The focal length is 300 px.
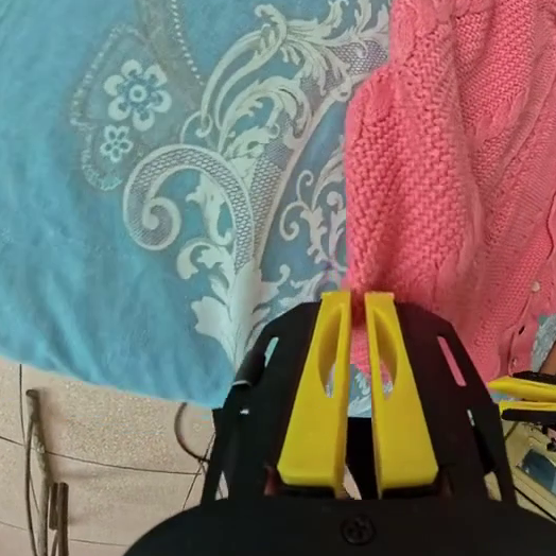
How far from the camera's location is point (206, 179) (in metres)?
0.177

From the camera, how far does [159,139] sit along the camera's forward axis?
161 millimetres

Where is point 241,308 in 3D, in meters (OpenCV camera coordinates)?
(-0.026, 0.021, 0.212)

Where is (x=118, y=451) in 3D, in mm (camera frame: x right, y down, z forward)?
(-607, 578, 897)

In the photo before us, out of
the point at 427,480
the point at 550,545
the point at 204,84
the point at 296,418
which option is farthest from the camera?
the point at 204,84

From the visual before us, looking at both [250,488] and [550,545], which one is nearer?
[550,545]

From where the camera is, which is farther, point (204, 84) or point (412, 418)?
point (204, 84)

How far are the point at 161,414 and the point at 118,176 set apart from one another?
951mm

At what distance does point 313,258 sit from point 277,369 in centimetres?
14.7

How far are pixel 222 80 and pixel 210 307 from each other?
141 millimetres

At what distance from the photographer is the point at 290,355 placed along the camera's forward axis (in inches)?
3.68

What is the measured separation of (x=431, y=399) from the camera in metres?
0.069

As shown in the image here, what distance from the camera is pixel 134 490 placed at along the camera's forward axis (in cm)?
96.1

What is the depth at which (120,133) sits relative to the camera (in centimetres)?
15.3

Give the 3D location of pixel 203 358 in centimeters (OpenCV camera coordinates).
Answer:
(-5.5, 5.5, 20.9)

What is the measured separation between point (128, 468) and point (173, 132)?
1204 millimetres

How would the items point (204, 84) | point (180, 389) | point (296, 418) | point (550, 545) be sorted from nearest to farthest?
point (550, 545) → point (296, 418) → point (204, 84) → point (180, 389)

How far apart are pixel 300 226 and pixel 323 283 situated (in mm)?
51

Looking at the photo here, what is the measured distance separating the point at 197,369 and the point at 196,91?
179 mm

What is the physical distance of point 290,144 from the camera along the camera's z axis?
0.190 meters

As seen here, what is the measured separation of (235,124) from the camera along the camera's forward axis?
0.171m

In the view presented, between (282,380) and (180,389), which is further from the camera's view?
(180,389)

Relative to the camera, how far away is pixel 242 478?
61 millimetres
